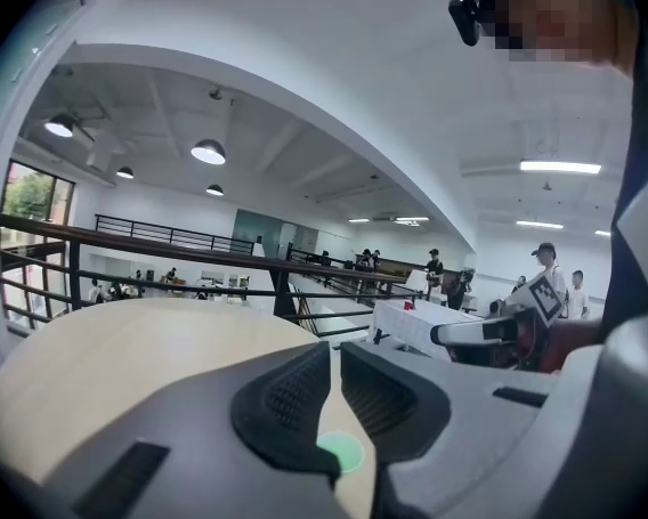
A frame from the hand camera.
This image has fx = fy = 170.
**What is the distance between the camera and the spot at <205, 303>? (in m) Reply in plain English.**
From the viewpoint of this photo, the spot at <205, 303> is 0.733 meters away.

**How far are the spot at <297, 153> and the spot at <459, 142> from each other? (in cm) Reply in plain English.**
The spot at <297, 153> and the spot at <459, 142> sit about 373.4 centimeters from each other.

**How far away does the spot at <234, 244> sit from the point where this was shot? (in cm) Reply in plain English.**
The spot at <234, 244> appears at a camera distance of 603.1 centimeters.

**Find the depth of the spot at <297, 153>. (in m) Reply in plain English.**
Seen from the camera, the spot at <297, 153> lies at a depth of 4.145 meters.

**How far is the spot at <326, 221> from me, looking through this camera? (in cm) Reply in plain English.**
The estimated depth of the spot at <326, 221> from the camera is 632.9 centimeters.

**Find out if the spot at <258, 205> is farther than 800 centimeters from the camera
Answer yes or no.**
no

